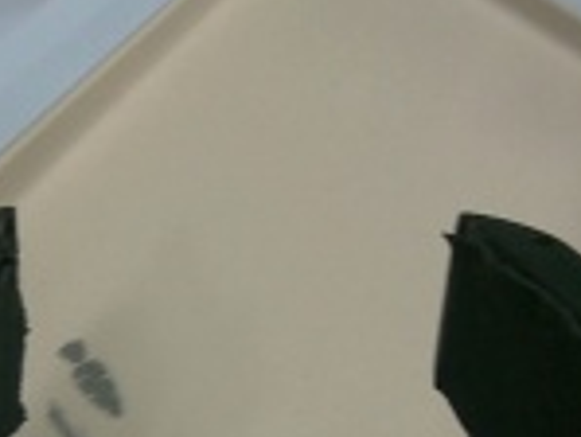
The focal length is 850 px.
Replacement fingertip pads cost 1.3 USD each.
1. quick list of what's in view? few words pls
Beige surface, dark gripper fingers, grey smudges, pale blue area
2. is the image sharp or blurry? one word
Blurry
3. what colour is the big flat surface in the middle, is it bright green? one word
Beige
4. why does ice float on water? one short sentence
Ice floats because it is less dense than liquid water.
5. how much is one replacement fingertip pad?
Each replacement fingertip pad costs 1.3 USD.
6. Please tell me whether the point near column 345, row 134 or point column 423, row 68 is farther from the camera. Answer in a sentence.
Depth comparison of the point near column 345, row 134 and point column 423, row 68: the farther is point column 423, row 68.
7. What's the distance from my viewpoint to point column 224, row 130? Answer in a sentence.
Looking through the camera, point column 224, row 130 is about 24.7 cm away.
